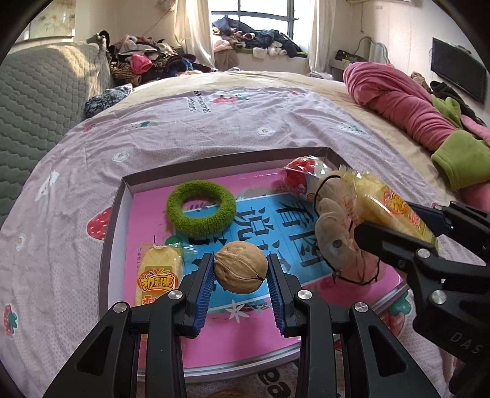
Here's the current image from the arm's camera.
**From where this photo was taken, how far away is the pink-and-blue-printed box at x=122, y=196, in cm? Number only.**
20

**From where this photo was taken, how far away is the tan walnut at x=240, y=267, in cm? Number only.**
10

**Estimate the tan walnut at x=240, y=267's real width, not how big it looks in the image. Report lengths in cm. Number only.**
3

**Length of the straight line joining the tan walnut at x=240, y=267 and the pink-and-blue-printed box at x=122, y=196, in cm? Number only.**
18

